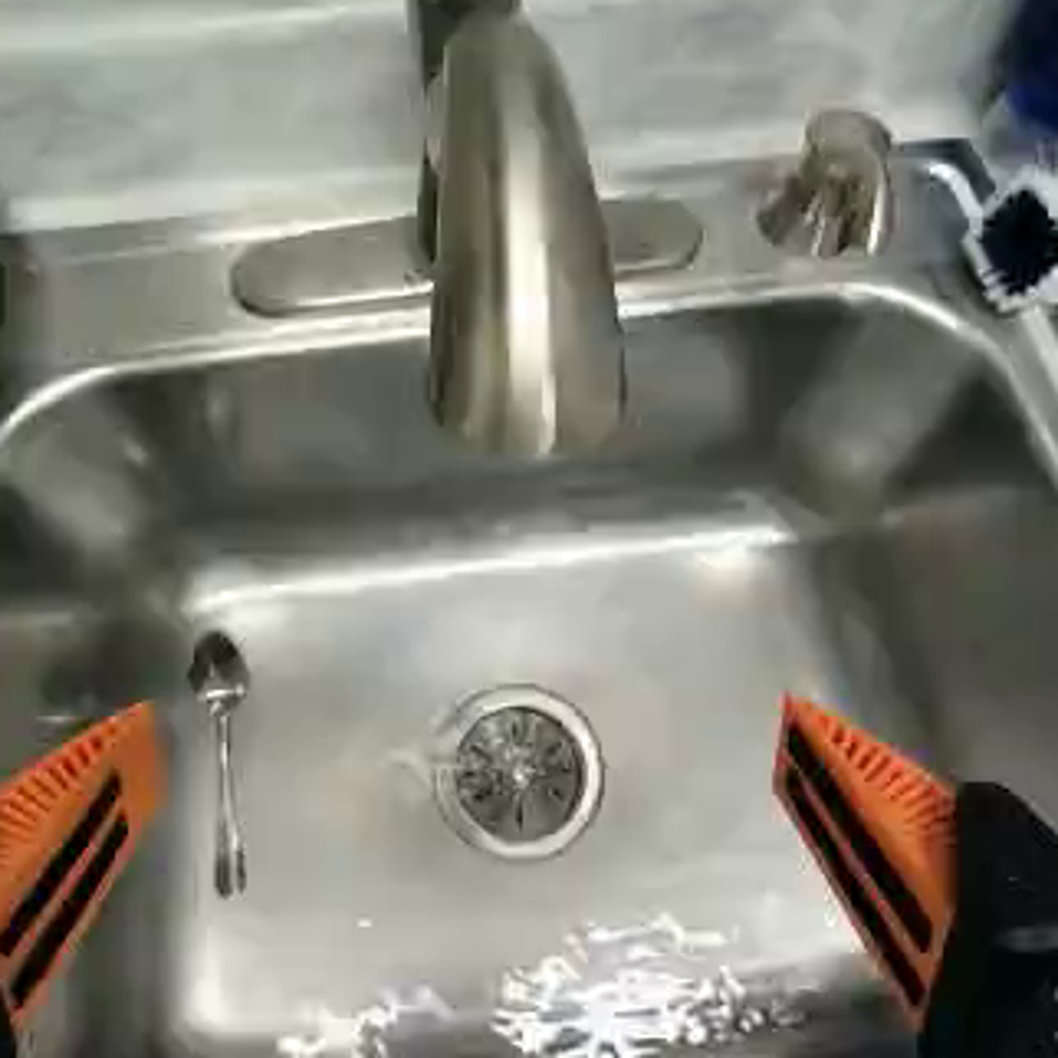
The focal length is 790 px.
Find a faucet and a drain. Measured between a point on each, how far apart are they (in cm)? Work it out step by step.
Faucet: at (530, 382), depth: about 18.4 cm
Drain: at (520, 770), depth: about 53.7 cm
Difference across the image: about 19.4 cm
Depth difference = 53.7 - 18.4 = 35.3 cm
Straight-line distance = sqrt(difference across the image^2 + depth difference^2) = sqrt(19.4^2 + 35.3^2) = 40.3 cm
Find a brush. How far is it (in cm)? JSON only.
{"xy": [1046, 241], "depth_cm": 39.6}
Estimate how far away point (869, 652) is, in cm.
54.1
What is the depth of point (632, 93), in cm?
45.4
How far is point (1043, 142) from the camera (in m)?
0.46
